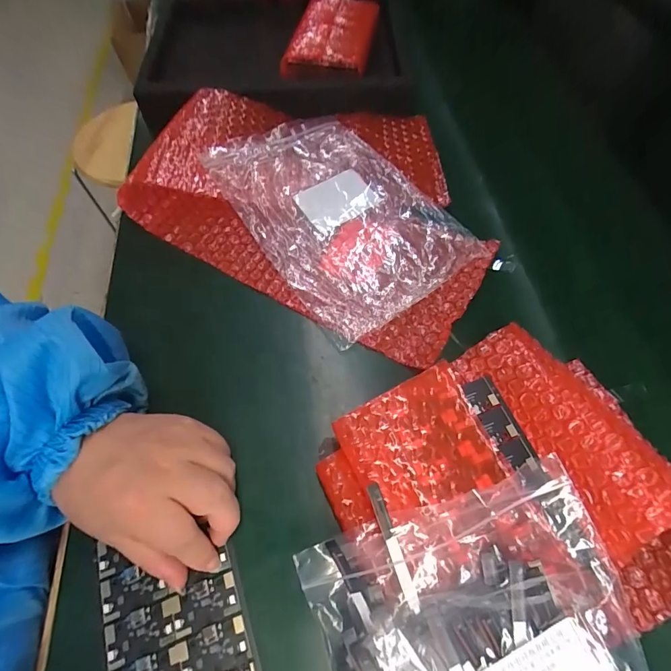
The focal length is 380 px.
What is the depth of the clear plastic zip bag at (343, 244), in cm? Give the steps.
Opposite edges: (280, 124), (414, 303)
Actual size ~ 20.5 cm
Apparent size = sqrt((414 - 280)**2 + (303 - 124)**2) = 224 px
Depth = focal length * actual size / apparent size = 380 * 20.5 / 224 = 34.8 cm
